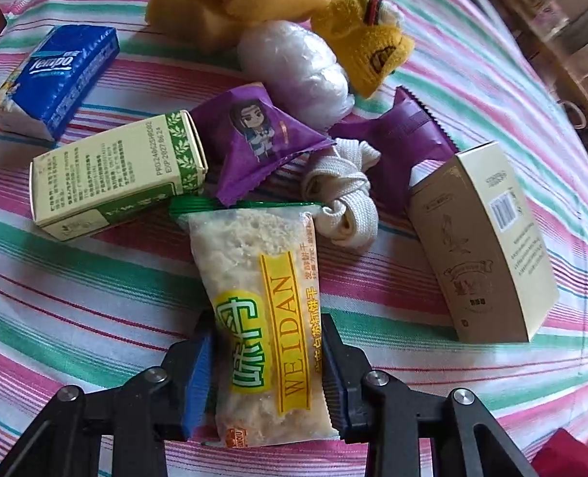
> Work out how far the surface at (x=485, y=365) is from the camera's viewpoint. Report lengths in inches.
Estimated at 6.7 in.
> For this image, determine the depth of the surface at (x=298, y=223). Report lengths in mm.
Around 103 mm.
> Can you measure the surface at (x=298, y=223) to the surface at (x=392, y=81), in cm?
Somewhere around 18.1 cm.
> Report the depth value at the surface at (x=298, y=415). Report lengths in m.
About 0.092 m from the camera.
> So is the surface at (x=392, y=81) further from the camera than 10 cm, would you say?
yep
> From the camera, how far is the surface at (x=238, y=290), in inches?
Depth: 3.7 in.
